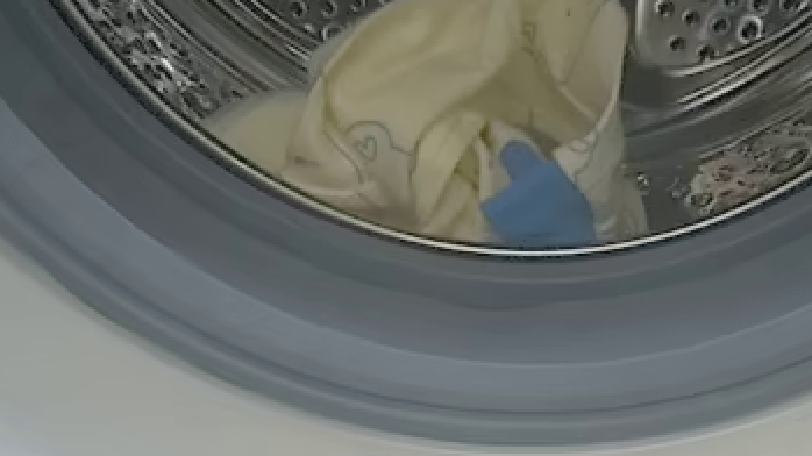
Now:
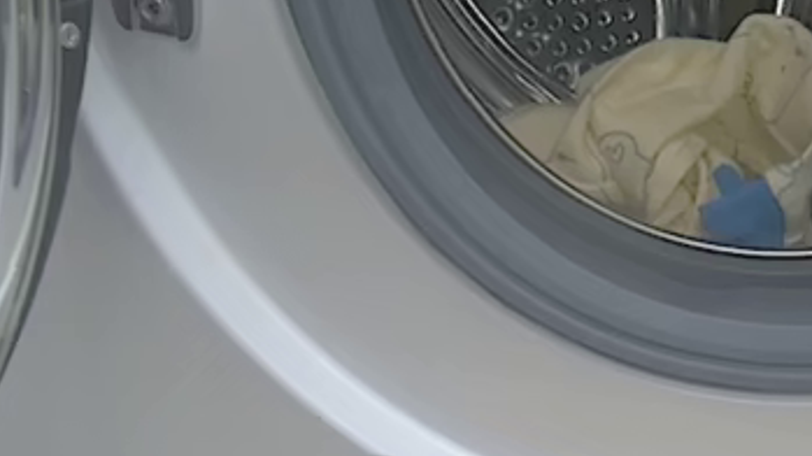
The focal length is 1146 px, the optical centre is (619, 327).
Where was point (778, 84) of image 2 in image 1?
[564, 34]
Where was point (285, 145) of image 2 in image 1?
out of view
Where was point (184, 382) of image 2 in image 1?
out of view
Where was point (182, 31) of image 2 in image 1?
out of view
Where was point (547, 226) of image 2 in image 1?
[263, 272]
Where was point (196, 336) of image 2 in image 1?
out of view
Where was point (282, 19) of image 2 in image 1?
out of view
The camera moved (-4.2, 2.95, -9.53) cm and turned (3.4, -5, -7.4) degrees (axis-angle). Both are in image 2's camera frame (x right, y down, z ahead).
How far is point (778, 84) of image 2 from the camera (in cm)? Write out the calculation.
Match in image 1: (564, 34)
Lens distortion: small
With the camera's turn undone = (564, 34) rotated by (-3.4, 5, 7.4) degrees = (697, 107)
Shift in x = 697 − 778 = -81 px
Pixels from centre = 697 − 619 = 78 px
Depth = (focal length × move right − pixels from centre × move ahead) ÷ shift = (1146 × (-4.2) − 78 × (-9.53)) ÷ (-81) = (-4813.2 − (-743.34)) ÷ (-81) = -4069.86 ÷ (-81) = 50.2 cm
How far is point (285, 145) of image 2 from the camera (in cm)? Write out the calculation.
Match in image 1: out of view, so can't triangulate
Estimated depth ≈ 39.3 cm
